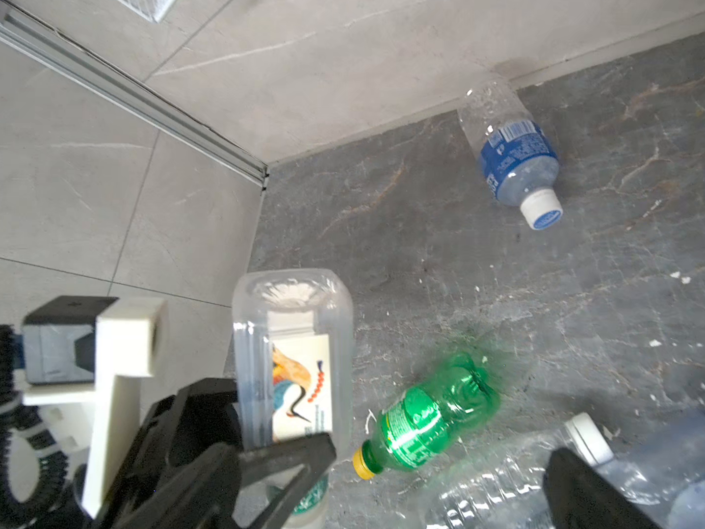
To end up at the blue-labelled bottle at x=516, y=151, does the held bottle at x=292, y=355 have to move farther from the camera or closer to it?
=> farther
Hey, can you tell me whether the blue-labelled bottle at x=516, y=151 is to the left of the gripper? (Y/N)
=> N
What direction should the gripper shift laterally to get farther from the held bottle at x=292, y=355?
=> right
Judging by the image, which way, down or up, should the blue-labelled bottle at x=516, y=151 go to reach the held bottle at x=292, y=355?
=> down
